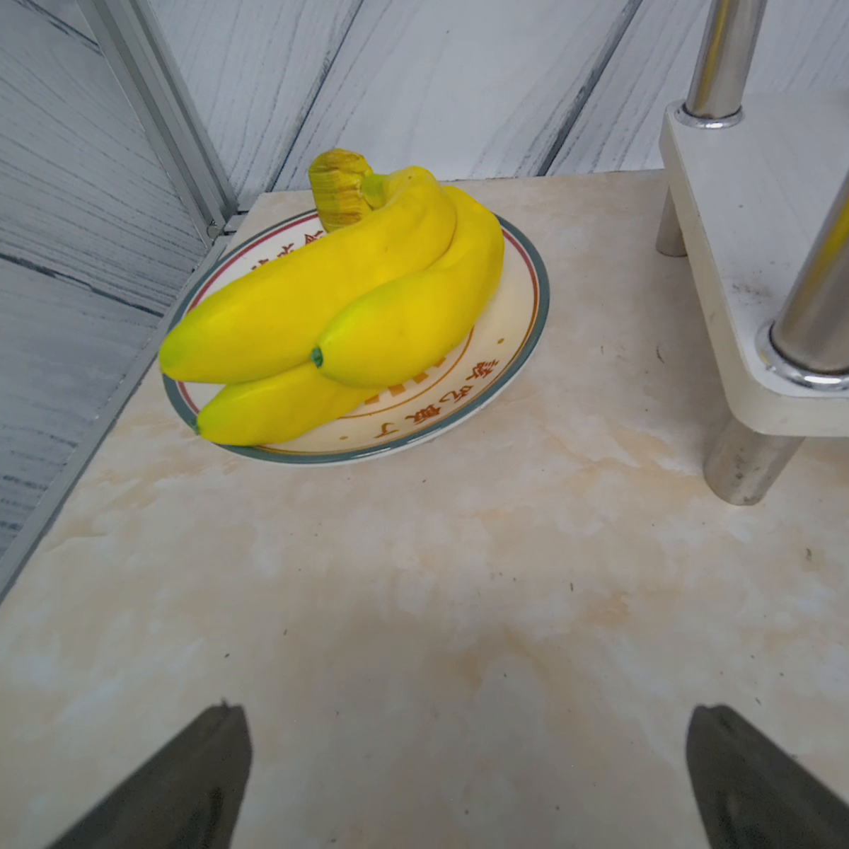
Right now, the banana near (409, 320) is five inches from the gripper tips.
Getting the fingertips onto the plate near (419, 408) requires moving one inch to the left, zero inches up and six inches forward.
